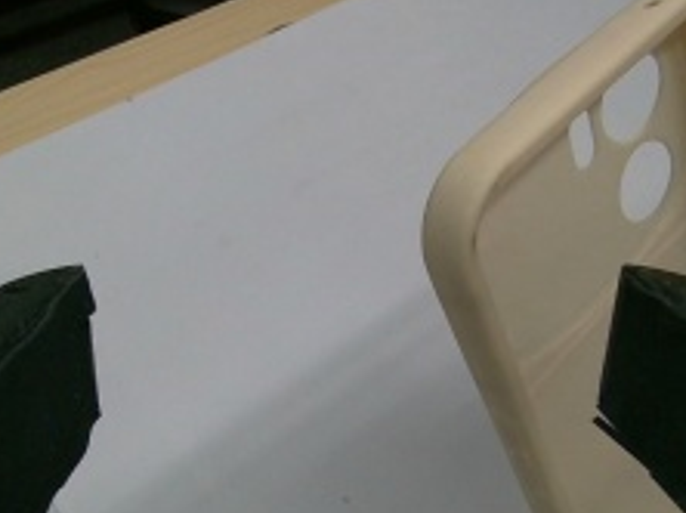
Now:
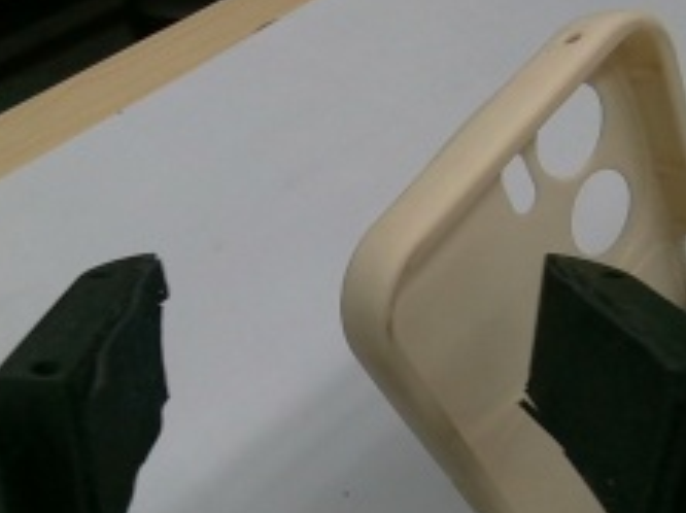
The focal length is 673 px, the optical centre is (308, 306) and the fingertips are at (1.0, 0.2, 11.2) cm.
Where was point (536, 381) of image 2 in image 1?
[610, 396]
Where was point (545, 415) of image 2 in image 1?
[624, 434]
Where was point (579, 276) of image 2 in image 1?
[666, 289]
